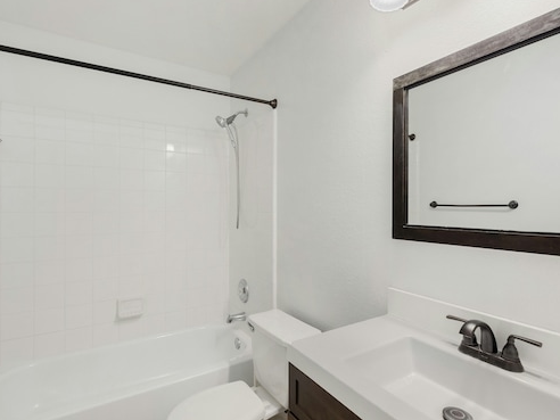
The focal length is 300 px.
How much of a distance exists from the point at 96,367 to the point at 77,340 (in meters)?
0.22

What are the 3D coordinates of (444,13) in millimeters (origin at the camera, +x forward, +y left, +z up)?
(1015, -570, 681)

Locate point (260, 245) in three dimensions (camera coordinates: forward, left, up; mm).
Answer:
(2151, 136, -250)

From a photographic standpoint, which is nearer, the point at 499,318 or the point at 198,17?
the point at 499,318

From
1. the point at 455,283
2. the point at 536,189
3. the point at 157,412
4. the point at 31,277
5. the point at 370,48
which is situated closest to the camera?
the point at 536,189

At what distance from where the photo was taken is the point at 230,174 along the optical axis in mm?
2604

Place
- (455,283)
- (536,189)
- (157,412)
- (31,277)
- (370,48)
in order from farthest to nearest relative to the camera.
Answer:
(31,277) → (157,412) → (370,48) → (455,283) → (536,189)

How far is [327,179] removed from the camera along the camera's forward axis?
1.52m

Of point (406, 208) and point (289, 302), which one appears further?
point (289, 302)

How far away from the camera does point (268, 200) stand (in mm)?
2023

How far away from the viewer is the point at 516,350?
2.58ft

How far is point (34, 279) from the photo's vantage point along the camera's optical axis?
200 centimetres

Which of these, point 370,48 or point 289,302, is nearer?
point 370,48

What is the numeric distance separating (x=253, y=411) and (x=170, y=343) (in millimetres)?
1214

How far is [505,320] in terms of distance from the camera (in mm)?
851

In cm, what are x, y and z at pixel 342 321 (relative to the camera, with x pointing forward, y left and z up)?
(144, -30, -53)

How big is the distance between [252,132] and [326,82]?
85cm

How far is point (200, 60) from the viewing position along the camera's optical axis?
2.37 meters

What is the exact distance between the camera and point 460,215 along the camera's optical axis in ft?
3.24

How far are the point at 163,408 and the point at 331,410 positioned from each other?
3.94ft

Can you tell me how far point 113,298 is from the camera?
7.27ft

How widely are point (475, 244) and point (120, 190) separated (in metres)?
2.22

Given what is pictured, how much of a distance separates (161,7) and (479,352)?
7.16ft
